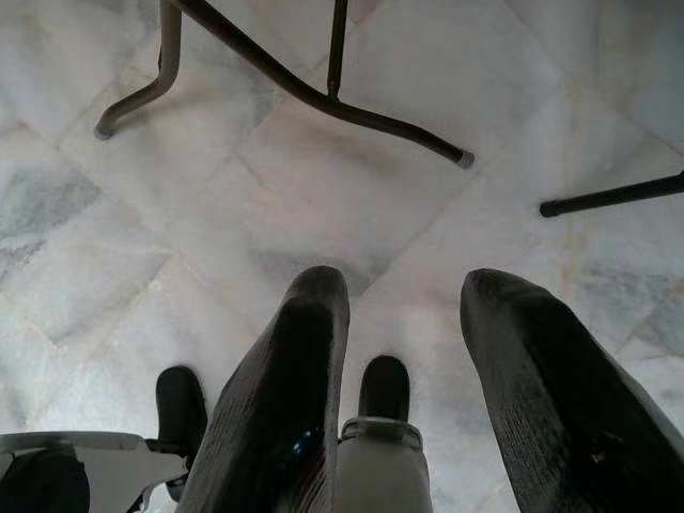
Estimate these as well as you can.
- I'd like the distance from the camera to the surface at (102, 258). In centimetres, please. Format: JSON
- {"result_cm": 72.5}
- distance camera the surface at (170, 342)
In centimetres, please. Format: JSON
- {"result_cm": 68.6}
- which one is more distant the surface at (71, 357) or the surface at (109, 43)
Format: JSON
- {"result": "surface at (109, 43)"}
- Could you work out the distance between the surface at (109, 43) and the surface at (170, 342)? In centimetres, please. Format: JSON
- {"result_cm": 57.8}
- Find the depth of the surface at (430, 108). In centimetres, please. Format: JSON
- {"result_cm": 70.3}
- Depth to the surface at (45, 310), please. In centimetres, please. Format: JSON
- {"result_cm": 72.3}
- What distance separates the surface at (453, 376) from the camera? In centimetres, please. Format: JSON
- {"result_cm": 63.3}
